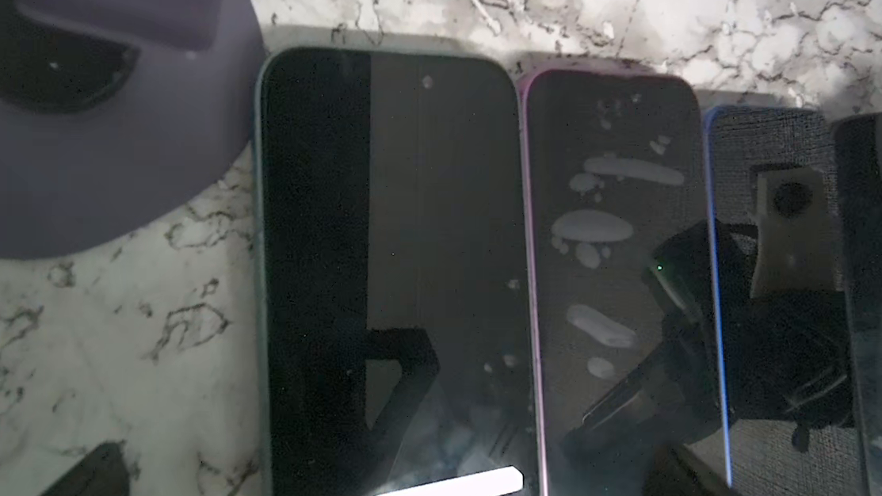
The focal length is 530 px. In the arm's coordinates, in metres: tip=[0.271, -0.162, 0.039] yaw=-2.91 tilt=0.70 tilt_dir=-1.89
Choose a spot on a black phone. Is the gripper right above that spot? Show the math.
Black phone: pixel (396, 309)
Where the gripper would land: (330, 429)
Error right in the picture ≈ 0.016 m
Error up in the picture ≈ 0.024 m
Picture right, in the arm's axes = (cos(yaw), sin(yaw)) = (cos(-2.91), sin(-2.91)) = (-0.973, -0.230)
Picture up, in the arm's axes = (-sin(yaw), cos(yaw)) = (0.230, -0.973)
Move = error right × picture right + error up × picture up = 0.016 × (-0.973, -0.230) + 0.024 × (0.230, -0.973) = (-0.010, -0.027) m
Goal = tip + move = (0.271, -0.162) + (-0.010, -0.027) = (0.261, -0.189) m
Distance to move = √((-0.010)² + (-0.027)²) = 0.029 m
Lined up (within 0.02 m)? 0.029 ≥ 0.02, so no
